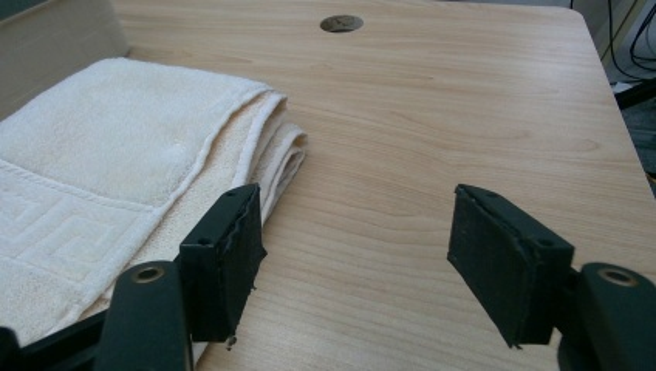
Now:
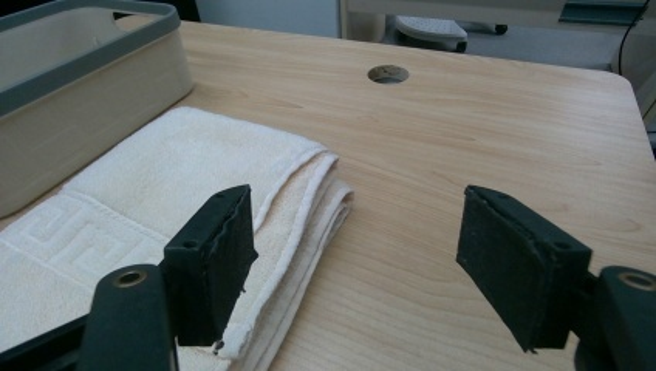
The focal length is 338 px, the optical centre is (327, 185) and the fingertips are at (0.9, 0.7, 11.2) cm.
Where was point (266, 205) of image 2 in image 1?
[205, 147]
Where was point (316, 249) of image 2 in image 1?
[267, 193]
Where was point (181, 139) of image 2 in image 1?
[106, 90]
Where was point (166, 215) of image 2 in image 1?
[90, 169]
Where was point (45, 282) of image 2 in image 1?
out of view
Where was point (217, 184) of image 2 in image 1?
[150, 133]
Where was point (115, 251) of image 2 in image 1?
[28, 212]
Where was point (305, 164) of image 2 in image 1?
[248, 104]
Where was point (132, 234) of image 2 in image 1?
[49, 193]
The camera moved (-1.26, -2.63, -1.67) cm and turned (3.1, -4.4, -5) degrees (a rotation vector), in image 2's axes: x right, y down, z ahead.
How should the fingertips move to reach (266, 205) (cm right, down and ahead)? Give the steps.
Match in image 1: (205, 147)
Lens distortion: small
With the camera's turn undone = (205, 147) rotated by (-3.1, 4.4, 5) degrees = (237, 157)
Disparity in y = 157 - 205 = -48 px
Pixels from centre = 157 - 185 = -28 px
Depth = (focal length * move down - pixels from centre * move ahead) / disparity = (338 * (-2.63) - (-28) * (-1.67)) / (-48) = (-888.94 - 46.76) / (-48) = -935.7 / (-48) = 19.5 cm
Right of the camera = (x - centre x) * depth / focal length = (266 - 327) * 19.5 / 338 = -3.5 cm
Down from the camera = (y - centre y) * depth / focal length = (205 - 185) * 19.5 / 338 = 1.2 cm
From the fingertips = (right, down, depth) - fingertips = (-3.5, 1.2, 19.5) - (0.9, 0.7, 11.2) = (-4.4, 0.5, 8.3) cm
Between the fingers? no
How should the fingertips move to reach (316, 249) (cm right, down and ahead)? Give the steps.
Match in image 1: (267, 193)
Lens distortion: small
With the camera's turn undone = (267, 193) rotated by (-3.1, 4.4, 5) degrees = (292, 207)
Disparity in y = 207 - 249 = -42 px
Pixels from centre = 207 - 185 = 22 px
Depth = (focal length * move down - pixels from centre * move ahead) / disparity = (338 * (-2.63) - 22 * (-1.67)) / (-42) = (-888.94 - (-36.74)) / (-42) = -852.2 / (-42) = 20.3 cm
Right of the camera = (x - centre x) * depth / focal length = (316 - 327) * 20.3 / 338 = -0.7 cm
Down from the camera = (y - centre y) * depth / focal length = (249 - 185) * 20.3 / 338 = 3.8 cm
From the fingertips = (right, down, depth) - fingertips = (-0.7, 3.8, 20.3) - (0.9, 0.7, 11.2) = (-1.6, 3.1, 9.1) cm
Between the fingers? no
